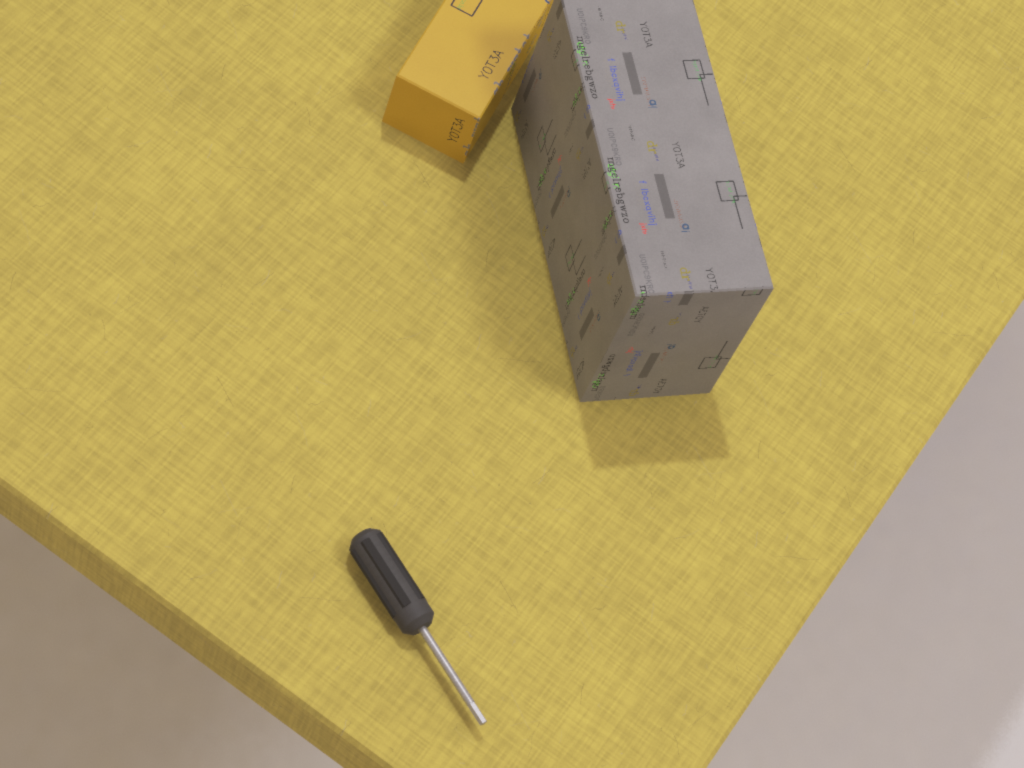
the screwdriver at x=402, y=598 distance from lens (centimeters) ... 106.3
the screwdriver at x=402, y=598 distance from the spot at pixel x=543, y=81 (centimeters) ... 26.3
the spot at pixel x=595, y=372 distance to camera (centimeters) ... 112.5
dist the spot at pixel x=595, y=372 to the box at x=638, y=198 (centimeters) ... 8.4
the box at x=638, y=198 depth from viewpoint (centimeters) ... 109.3
